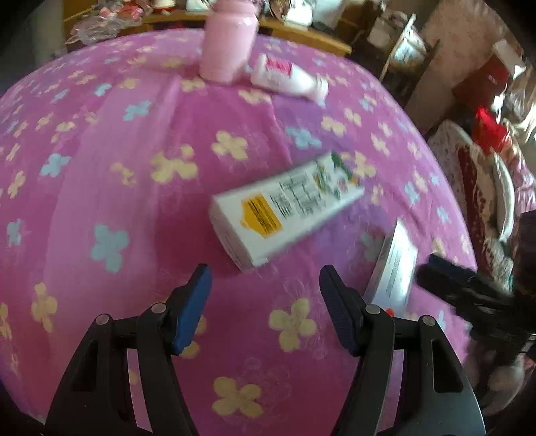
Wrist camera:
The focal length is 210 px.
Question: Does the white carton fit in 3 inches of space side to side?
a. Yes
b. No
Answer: a.

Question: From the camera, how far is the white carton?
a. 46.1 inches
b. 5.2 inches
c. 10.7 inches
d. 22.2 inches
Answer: b.

